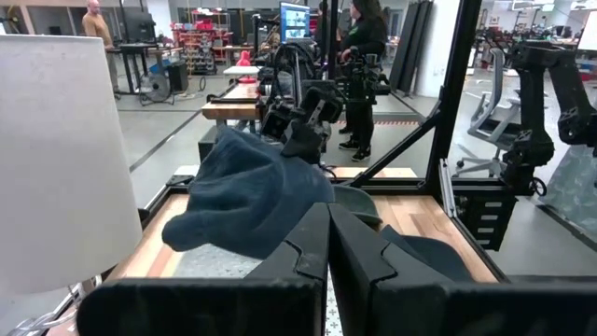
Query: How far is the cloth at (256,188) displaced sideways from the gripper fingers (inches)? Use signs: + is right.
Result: -2.6
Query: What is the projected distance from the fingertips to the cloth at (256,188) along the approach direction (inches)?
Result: 9.7
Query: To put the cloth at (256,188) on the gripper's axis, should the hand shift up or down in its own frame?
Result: down
